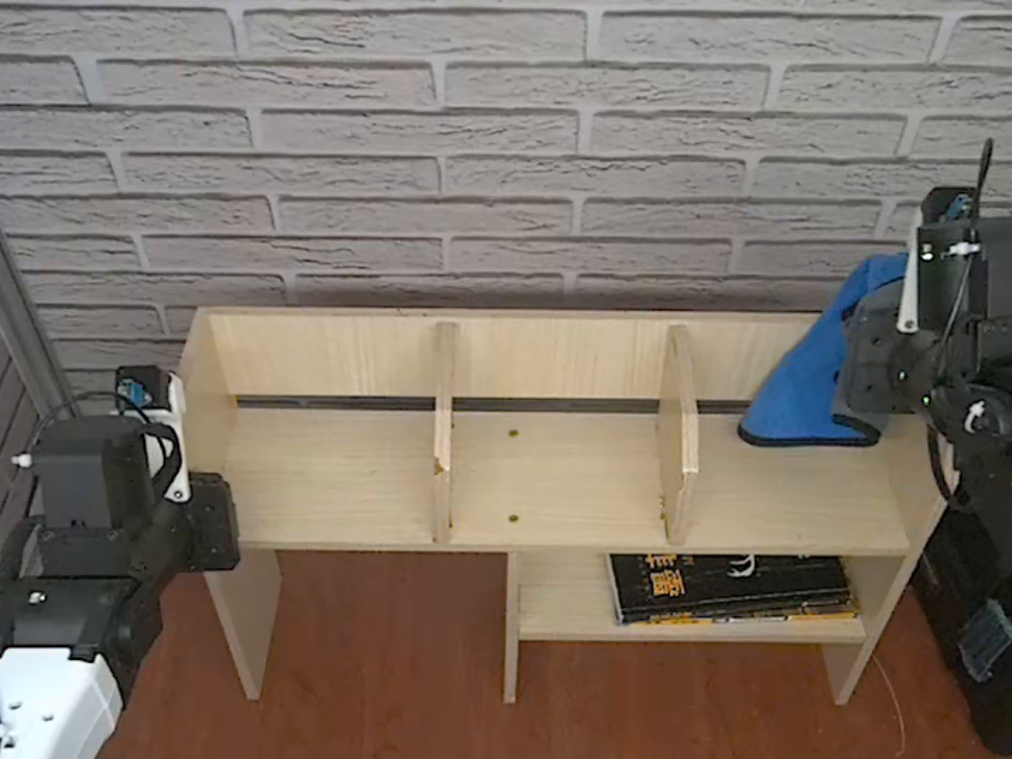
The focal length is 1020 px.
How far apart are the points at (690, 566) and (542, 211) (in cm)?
40.2
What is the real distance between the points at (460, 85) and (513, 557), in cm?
44.9
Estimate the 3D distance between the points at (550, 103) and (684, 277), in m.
0.251
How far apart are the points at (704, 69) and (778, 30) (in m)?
0.069
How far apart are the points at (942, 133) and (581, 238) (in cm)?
35.7
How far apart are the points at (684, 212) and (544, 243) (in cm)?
14.7
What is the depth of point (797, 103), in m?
0.956
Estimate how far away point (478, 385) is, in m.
0.856
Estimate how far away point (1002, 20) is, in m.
0.896
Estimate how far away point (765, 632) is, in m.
0.916
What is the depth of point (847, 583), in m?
0.916
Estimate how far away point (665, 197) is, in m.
1.034
